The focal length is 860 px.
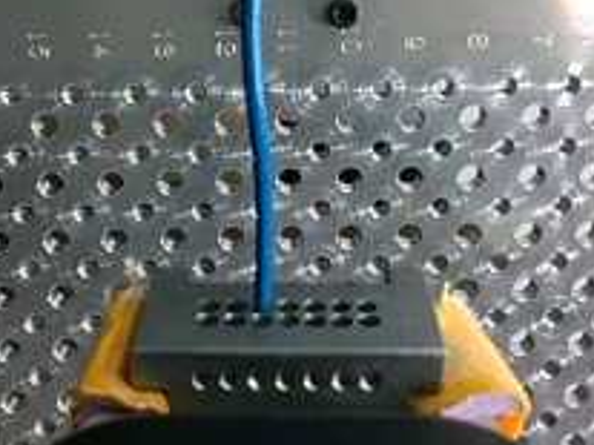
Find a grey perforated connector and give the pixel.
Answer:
(288, 348)

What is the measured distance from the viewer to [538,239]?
0.967ft

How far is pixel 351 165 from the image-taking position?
0.286m

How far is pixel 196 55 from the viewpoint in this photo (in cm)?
27.4

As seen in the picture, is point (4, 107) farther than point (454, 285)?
No

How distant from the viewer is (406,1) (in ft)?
0.887

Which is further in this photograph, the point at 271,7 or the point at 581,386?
the point at 581,386

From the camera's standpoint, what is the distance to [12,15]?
270 mm

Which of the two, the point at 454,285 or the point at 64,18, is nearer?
the point at 64,18

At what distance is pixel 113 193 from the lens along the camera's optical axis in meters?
0.287

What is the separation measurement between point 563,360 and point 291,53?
0.472 feet

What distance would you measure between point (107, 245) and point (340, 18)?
10.9 cm

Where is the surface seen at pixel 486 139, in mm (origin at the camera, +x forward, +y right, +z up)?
(284, 62, 27)

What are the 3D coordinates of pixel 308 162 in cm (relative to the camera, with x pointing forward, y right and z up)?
(28.5, 0.4, 2.0)

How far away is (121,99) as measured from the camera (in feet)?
0.912

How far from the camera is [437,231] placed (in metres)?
0.293

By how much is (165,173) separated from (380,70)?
79 mm

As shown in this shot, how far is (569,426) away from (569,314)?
0.043m
